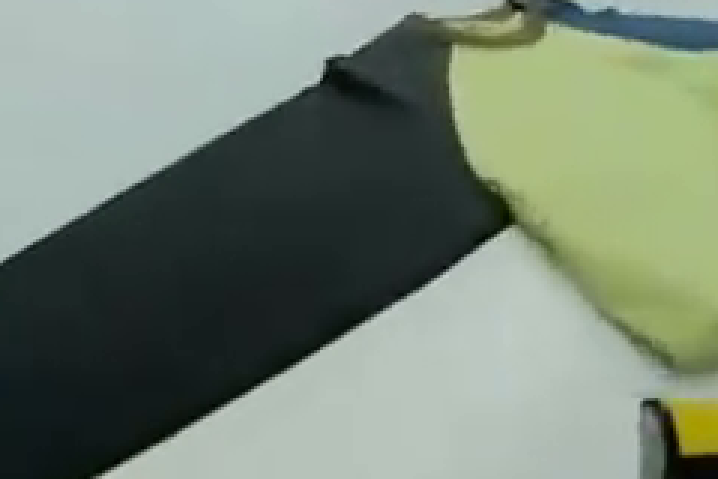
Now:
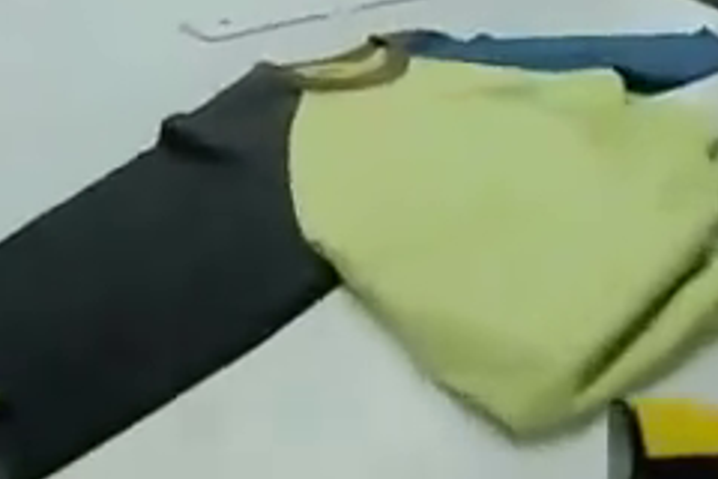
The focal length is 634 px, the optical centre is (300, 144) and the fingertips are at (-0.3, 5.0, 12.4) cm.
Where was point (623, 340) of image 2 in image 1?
out of view
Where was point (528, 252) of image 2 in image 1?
[674, 209]
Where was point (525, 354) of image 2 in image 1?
[683, 296]
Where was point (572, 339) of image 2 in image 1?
out of view
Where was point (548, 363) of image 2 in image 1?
[703, 306]
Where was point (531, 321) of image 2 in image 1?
[685, 268]
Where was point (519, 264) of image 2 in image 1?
[668, 218]
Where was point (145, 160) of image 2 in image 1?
[309, 96]
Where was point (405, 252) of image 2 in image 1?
[573, 198]
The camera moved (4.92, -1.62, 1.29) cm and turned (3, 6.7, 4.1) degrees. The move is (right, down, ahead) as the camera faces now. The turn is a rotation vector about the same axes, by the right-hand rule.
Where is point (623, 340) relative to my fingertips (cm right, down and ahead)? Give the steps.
In image 1: out of view, so can't triangulate
Estimated depth ≈ 22.8 cm
Right of the camera ≈ 13.3 cm
Down from the camera ≈ 8.1 cm
Offset = (right, down, depth) − fingertips = (13.3, 8.1, 22.8) − (-0.3, 5.0, 12.4) = (13.6, 3.1, 10.4) cm
Between the fingers? no
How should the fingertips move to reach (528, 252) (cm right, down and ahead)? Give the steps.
In image 1: (674, 209)
Lens distortion: too large to triangulate
Estimated depth ≈ 28.5 cm
Right of the camera ≈ 10.8 cm
Down from the camera ≈ 5.2 cm
Offset = (right, down, depth) − fingertips = (10.8, 5.2, 28.5) − (-0.3, 5.0, 12.4) = (11.1, 0.2, 16.1) cm
Between the fingers? no
